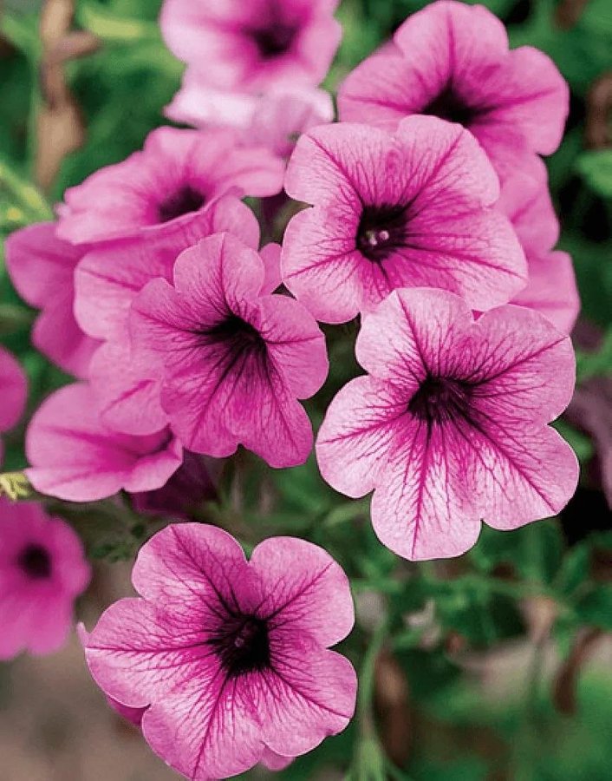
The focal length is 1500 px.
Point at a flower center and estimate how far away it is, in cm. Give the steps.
Location: (440, 400)
Opposite edges: (408, 405), (471, 396)
Size in pixels = sqrt((471 - 408)**2 + (405 - 396)**2) = 64 px
Physical size ~ 1.4 cm
Distance from the camera = focal length * physical size / size in pixels = 1500 * 1.4 / 64 = 32.8 cm
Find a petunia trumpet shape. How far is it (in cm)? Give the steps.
Location: (452, 422)
Opposite edges: (392, 549), (506, 307)
Size in pixels = sqrt((506 - 392)**2 + (549 - 307)**2) = 268 px
Physical size ~ 5.9 cm
Distance from the camera = focal length * physical size / size in pixels = 1500 * 5.9 / 268 = 33.0 cm
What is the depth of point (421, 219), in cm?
35.5
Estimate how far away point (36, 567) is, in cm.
46.7
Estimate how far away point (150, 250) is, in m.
0.359
